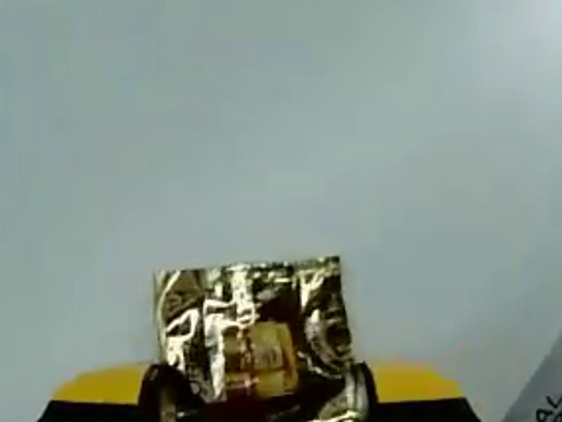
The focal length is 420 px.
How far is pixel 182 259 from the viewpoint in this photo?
141 millimetres

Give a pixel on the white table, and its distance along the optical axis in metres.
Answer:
(225,40), 0.188 metres

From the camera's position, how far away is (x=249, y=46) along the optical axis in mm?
187

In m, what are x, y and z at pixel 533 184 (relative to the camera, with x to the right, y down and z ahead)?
(0.115, -0.010, 0.165)

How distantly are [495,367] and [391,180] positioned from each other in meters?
0.083

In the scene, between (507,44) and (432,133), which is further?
(507,44)

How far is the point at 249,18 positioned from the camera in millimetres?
196

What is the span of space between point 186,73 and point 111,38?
0.167 feet

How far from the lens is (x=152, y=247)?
142mm

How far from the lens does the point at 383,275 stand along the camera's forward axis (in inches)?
5.65

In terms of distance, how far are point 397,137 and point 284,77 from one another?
2.20 inches

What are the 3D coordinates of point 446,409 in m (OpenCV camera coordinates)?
(0.037, 0.044, 0.080)

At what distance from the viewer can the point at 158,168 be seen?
15.6 centimetres

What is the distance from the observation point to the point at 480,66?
19.4 centimetres

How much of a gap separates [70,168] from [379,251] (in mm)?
125

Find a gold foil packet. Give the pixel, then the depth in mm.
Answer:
(251, 357), 119 mm

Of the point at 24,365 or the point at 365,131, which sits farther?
the point at 365,131

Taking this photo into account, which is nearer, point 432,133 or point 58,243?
point 58,243

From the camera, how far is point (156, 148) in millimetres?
159
